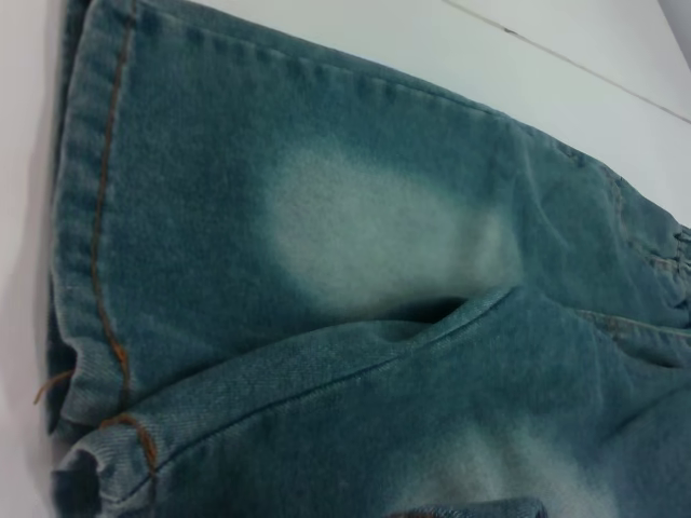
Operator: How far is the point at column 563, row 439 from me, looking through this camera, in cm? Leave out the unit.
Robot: 32.0
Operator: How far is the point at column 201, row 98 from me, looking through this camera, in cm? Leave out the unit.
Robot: 26.9
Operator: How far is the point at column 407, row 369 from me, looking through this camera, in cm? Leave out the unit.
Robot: 24.3
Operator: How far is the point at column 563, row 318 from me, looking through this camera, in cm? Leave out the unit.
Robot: 31.4
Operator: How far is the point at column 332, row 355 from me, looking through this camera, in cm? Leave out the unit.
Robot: 22.0
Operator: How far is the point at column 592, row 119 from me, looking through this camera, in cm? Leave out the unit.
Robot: 55.0
